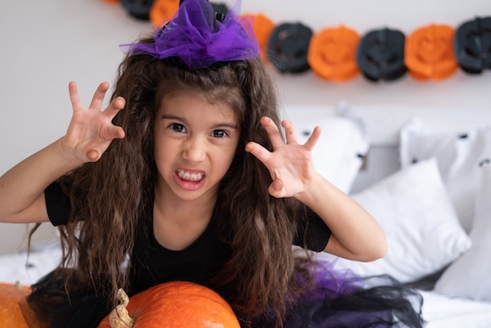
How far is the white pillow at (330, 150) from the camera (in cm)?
193.0
